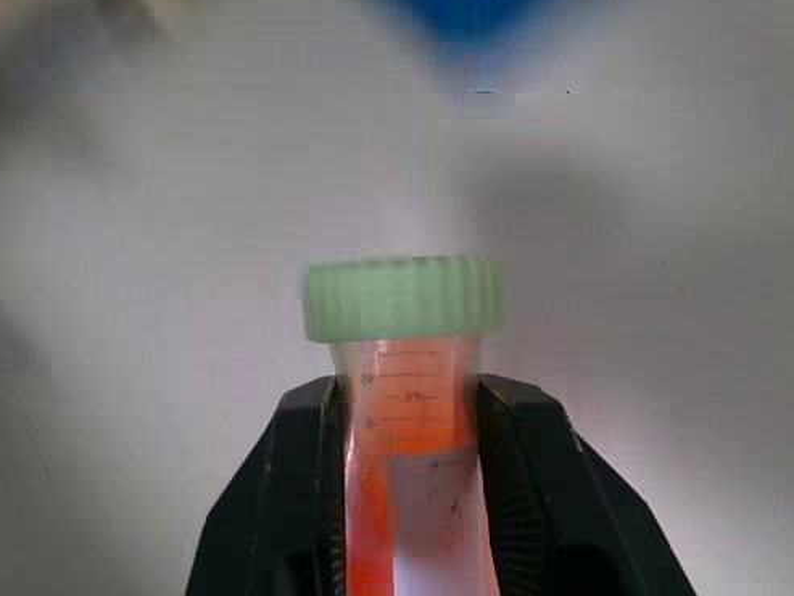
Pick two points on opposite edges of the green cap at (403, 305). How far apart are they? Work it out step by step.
Actual span ≈ 1.2 cm
Endpoints: (400, 256), (405, 338)
Span in the image = √((405 − 400)² + (338 − 256)²) = 82 px
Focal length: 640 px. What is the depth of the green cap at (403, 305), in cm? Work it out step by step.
Distance = focal length × actual span / span in the image = 640 × 1.2 / 82 = 9.4 cm
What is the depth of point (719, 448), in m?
0.145
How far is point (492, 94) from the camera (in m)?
0.172
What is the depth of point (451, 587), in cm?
10.5
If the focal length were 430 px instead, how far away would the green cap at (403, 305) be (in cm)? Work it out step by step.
Distance = focal length × actual span / span in the image = 430 × 1.2 / 82 = 6.3 cm
